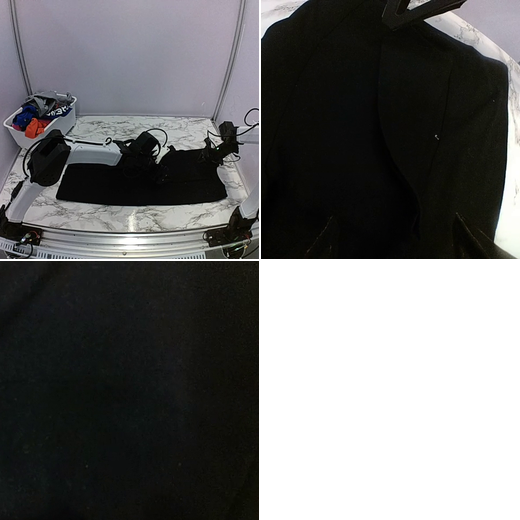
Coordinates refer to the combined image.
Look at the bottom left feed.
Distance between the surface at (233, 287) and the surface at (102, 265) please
around 40 mm
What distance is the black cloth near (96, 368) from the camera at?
around 97 mm
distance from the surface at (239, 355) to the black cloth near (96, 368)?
around 44 mm
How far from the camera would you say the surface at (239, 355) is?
around 85 mm
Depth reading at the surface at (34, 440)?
around 109 mm
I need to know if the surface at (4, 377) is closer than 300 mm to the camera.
yes
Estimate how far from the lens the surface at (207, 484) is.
around 95 mm
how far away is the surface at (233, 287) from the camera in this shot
around 82 mm
